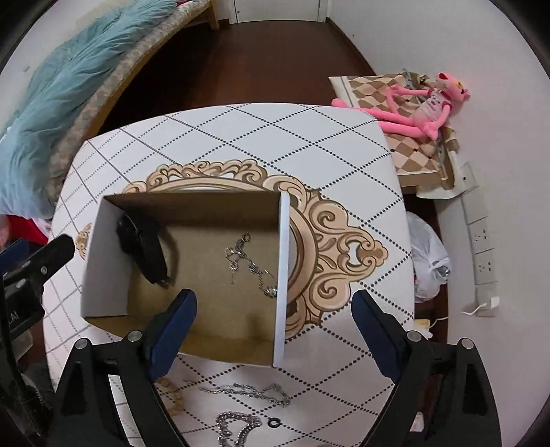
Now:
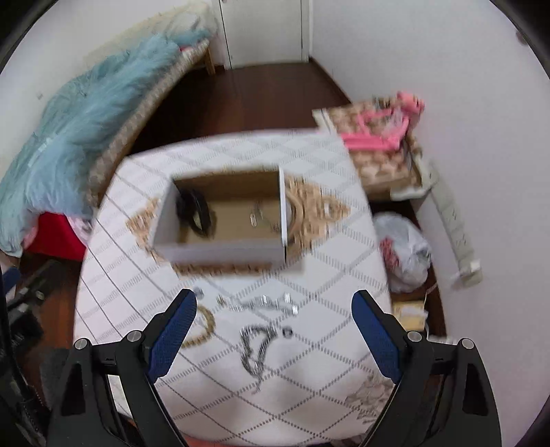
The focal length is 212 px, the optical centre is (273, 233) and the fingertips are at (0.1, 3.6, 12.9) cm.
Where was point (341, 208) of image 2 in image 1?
[374, 250]
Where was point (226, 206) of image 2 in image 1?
[194, 234]
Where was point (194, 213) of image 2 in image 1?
[142, 249]
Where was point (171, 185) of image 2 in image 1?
[105, 207]
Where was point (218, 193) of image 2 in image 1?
[184, 215]
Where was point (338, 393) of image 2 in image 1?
out of view
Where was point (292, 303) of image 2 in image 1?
[283, 393]
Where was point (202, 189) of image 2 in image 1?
[157, 210]
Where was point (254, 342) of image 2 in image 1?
[233, 426]
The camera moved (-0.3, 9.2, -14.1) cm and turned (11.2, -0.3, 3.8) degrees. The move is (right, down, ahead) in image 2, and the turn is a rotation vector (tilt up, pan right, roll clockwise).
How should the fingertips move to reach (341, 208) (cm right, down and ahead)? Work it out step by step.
In image 1: (374, 250)
Lens distortion: small
Corrected for the turn = (374, 250) rotated by (-11.2, 0.3, -3.8) degrees = (381, 286)
Disparity in y = 286 - 208 = 78 px
Pixels from centre = 286 - 233 = 53 px
Depth = (focal length * move down - pixels from centre * move ahead) / disparity = (212 * 9.2 - 53 * (-14.1)) / 78 = (1950.4 - (-747.3)) / 78 = 2697.7 / 78 = 34.6 cm
Right of the camera ≈ 11.5 cm
Down from the camera ≈ -4.3 cm
From the fingertips = (right, down, depth) - fingertips = (11.5, -4.3, 34.6) - (0.1, 3.6, 12.9) = (11.4, -7.9, 21.7) cm
Between the fingers? no
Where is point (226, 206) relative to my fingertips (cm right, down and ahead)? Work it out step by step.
In image 1: (194, 234)
Lens distortion: small
Corrected for the turn = (194, 234) rotated by (-11.2, 0.3, -3.8) degrees = (195, 281)
Disparity in y = 281 - 206 = 75 px
Pixels from centre = 281 - 233 = 48 px
Depth = (focal length * move down - pixels from centre * move ahead) / disparity = (212 * 9.2 - 48 * (-14.1)) / 75 = (1950.4 - (-676.8)) / 75 = 2627.2 / 75 = 35.0 cm
Right of the camera ≈ -8.1 cm
Down from the camera ≈ -4.5 cm
From the fingertips = (right, down, depth) - fingertips = (-8.1, -4.5, 35.0) - (0.1, 3.6, 12.9) = (-8.2, -8.1, 22.1) cm
Between the fingers? no
